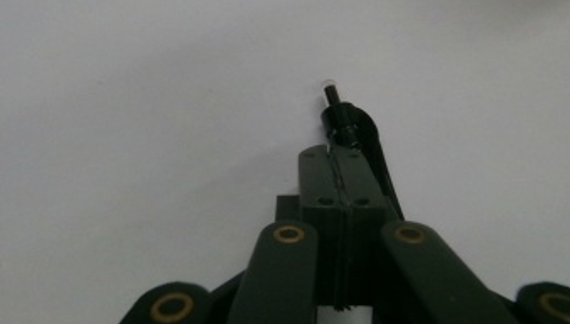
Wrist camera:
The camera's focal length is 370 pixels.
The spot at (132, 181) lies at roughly 115 mm from the camera.
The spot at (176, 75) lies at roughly 131 mm from the camera.
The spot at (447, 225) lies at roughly 113 mm from the camera.
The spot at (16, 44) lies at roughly 133 mm from the camera.
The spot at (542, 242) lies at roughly 112 mm from the camera.
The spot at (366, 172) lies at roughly 87 mm from the camera.
